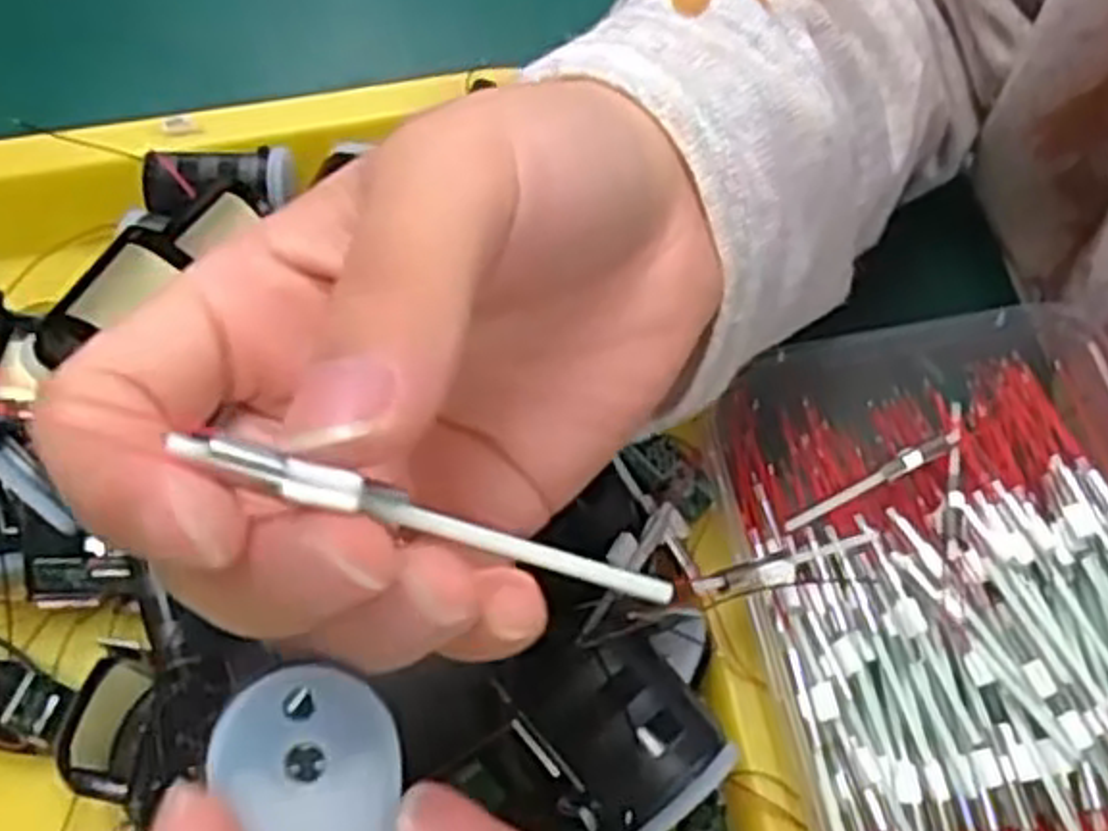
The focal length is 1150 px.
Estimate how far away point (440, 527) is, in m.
0.128
